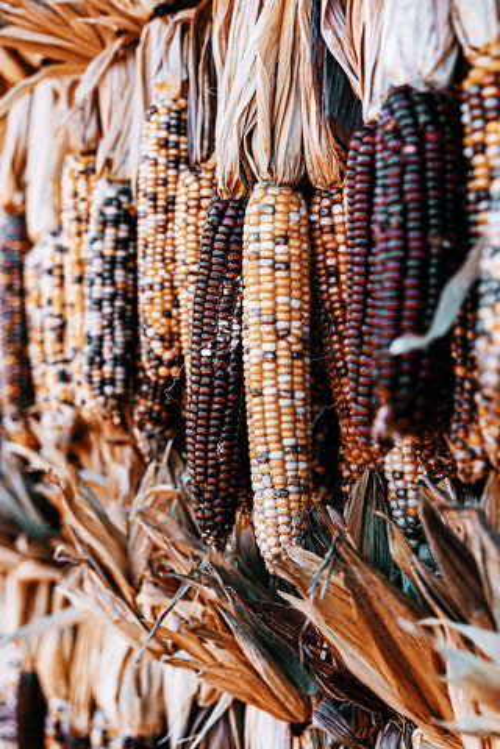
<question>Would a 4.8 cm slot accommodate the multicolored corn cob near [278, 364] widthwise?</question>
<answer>Yes</answer>
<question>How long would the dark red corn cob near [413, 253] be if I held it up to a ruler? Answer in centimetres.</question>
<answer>15.6</answer>
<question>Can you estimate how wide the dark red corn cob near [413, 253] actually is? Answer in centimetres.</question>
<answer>4.0</answer>
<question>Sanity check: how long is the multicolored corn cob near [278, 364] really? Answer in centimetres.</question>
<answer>20.0</answer>
